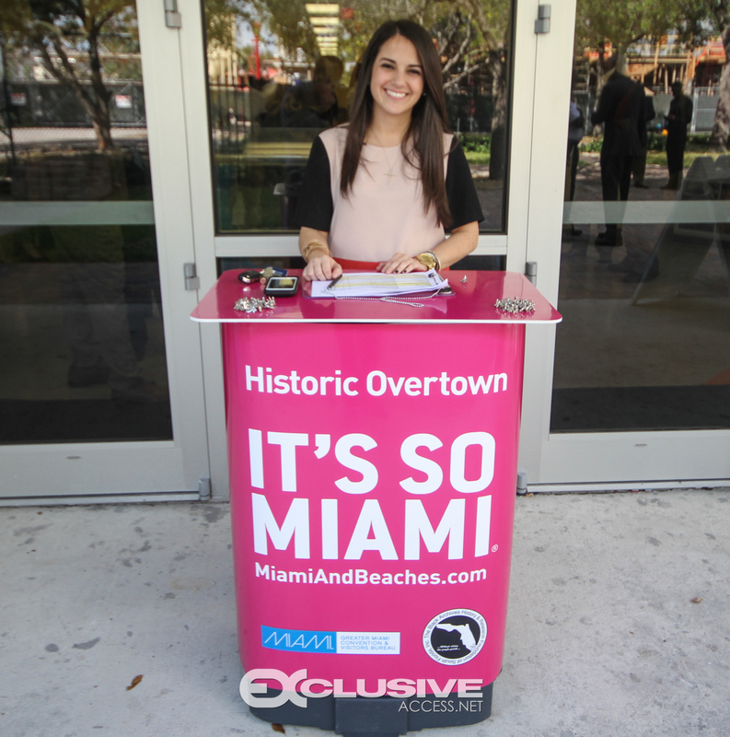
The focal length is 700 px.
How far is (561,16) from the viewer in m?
2.57

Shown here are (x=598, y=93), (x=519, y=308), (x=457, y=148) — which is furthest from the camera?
(x=598, y=93)

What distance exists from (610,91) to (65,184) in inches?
84.5

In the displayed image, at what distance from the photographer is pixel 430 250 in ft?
7.12

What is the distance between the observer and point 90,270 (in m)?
2.86

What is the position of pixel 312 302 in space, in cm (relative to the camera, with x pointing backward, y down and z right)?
(-169, -16, -13)

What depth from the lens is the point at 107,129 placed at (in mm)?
2629

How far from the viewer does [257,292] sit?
1.79 meters

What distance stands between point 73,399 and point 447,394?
2180 mm

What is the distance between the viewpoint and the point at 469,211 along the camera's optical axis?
2.17 metres

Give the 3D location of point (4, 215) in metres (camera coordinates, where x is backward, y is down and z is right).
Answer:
(-2.75, -0.61, -1.43)

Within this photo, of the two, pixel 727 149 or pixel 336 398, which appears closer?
pixel 336 398

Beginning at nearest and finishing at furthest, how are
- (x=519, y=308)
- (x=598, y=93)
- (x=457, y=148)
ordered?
(x=519, y=308) → (x=457, y=148) → (x=598, y=93)

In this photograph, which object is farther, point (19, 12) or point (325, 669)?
point (19, 12)

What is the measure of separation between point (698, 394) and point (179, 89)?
2.62m

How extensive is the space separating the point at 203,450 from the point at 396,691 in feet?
4.77

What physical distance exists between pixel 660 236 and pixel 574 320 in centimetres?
50

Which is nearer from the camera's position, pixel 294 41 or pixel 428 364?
pixel 428 364

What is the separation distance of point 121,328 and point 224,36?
124cm

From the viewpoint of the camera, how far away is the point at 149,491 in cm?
301

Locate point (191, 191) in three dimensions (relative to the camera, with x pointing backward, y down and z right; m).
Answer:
(-2.67, -0.68, -0.67)

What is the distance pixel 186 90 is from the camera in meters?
2.55

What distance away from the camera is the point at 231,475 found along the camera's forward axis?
5.90 ft
